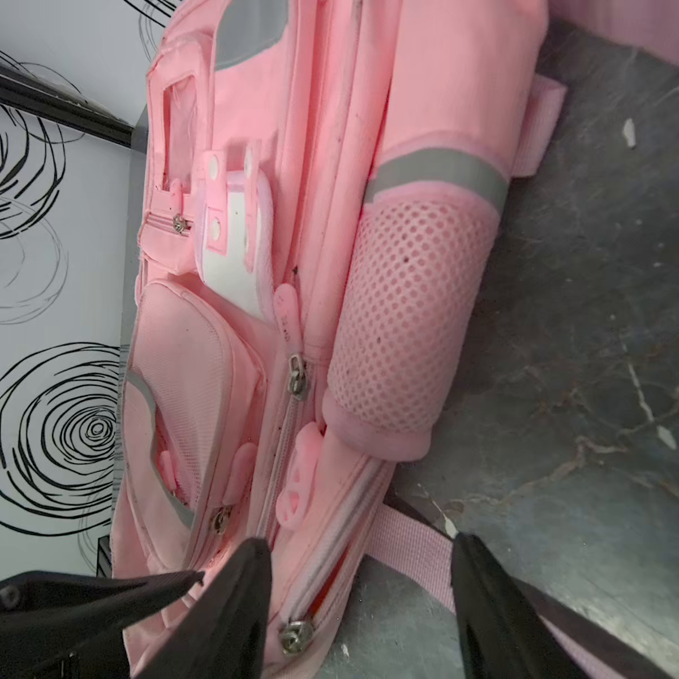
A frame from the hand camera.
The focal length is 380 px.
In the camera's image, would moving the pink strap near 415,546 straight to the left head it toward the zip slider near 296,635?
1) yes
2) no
1
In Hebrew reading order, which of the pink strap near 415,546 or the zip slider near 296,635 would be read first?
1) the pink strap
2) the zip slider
1
